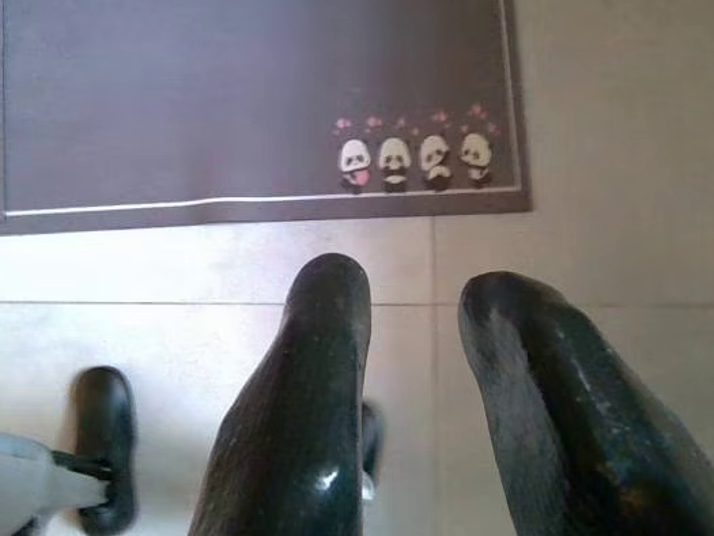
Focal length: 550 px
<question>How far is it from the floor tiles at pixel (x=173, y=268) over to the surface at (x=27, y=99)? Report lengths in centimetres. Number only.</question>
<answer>27</answer>
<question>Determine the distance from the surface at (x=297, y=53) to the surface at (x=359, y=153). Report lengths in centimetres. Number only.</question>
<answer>14</answer>
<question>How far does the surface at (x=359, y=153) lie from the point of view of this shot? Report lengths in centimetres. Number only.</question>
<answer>64</answer>
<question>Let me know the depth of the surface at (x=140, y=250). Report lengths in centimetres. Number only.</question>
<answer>64</answer>
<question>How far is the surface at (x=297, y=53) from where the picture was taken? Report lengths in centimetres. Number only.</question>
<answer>64</answer>
